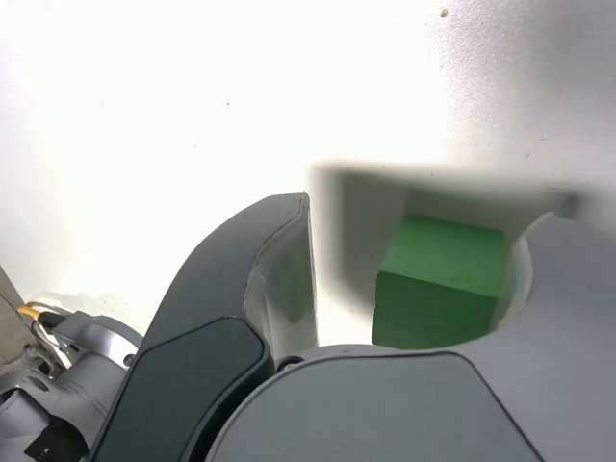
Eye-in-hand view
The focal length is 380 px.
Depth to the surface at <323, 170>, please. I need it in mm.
164 millimeters

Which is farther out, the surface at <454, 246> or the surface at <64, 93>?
The surface at <64, 93>

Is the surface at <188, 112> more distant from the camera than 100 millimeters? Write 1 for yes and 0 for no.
1

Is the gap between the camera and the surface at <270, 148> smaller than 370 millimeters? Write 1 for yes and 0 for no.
1

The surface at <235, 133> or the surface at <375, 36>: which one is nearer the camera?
The surface at <375, 36>

